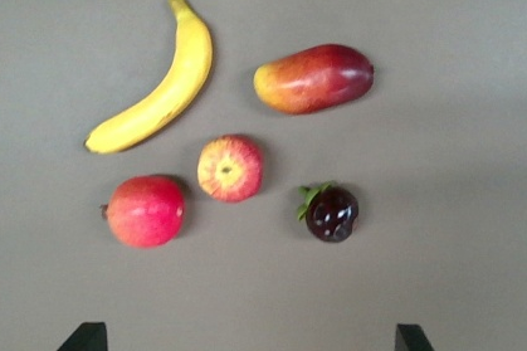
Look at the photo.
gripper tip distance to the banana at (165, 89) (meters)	0.388
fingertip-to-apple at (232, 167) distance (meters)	0.334
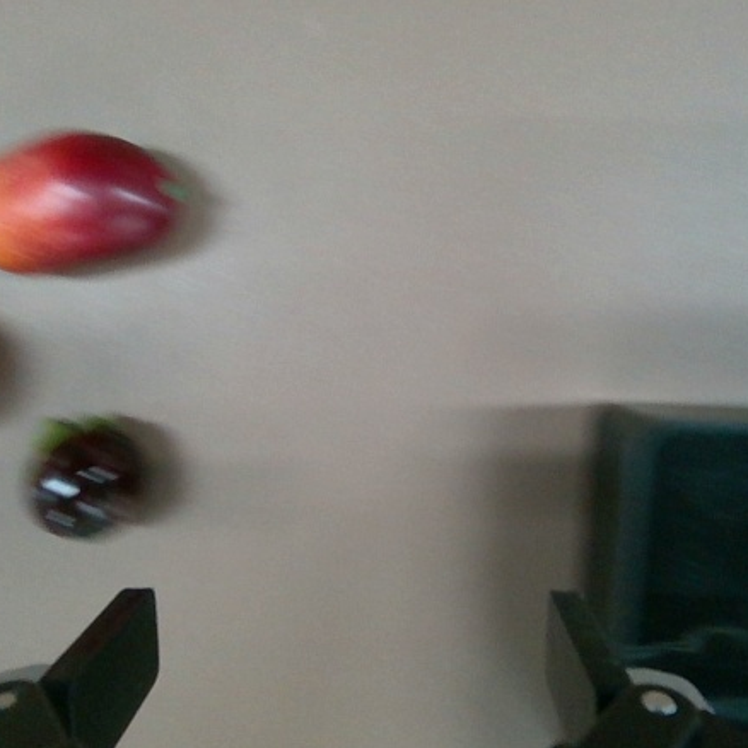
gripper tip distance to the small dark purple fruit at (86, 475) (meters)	0.221
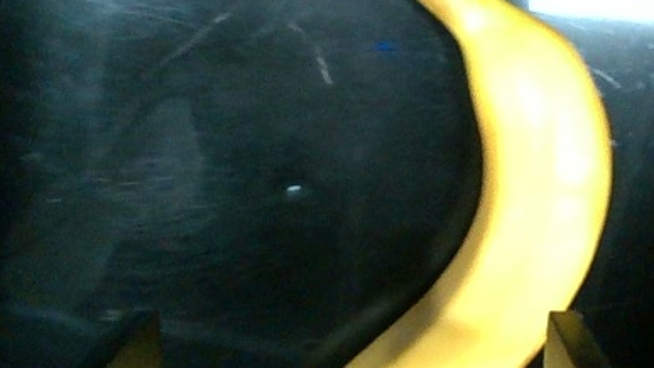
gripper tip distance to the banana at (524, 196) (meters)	0.065
